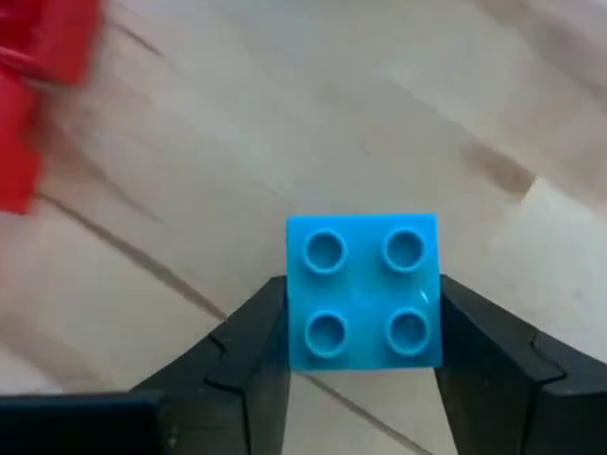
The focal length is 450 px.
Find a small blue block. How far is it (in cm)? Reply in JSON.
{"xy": [364, 292], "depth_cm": 9.2}
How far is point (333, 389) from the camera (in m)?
0.130
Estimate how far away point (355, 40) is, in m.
0.133
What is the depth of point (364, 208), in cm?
13.1
